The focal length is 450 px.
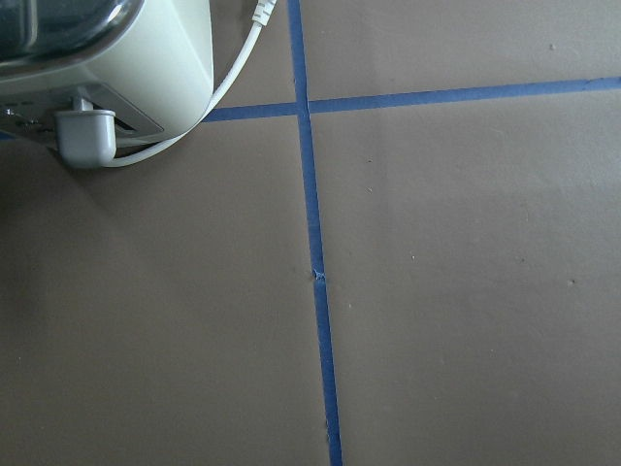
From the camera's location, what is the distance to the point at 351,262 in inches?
13.74

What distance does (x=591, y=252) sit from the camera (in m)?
0.36

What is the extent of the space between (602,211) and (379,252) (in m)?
0.18

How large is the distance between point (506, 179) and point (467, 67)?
0.302ft

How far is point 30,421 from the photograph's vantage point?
33.7 centimetres

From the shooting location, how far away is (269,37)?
0.34 meters

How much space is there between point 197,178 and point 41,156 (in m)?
0.12

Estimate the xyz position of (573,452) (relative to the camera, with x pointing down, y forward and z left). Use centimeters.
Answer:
(17.2, 35.6, -20.9)

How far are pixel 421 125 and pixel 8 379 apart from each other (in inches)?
14.48

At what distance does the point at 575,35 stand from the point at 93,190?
393 millimetres

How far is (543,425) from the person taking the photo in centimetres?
35.5

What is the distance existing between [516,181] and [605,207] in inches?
2.97

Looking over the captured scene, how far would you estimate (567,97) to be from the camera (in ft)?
1.16

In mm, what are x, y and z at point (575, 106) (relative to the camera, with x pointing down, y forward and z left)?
(-102, 355, -209)

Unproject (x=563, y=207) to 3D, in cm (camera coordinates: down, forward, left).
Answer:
(-2.2, 35.5, -19.9)

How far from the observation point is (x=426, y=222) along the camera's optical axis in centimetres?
35.1

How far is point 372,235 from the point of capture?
1.147 feet

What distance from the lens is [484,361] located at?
13.92 inches
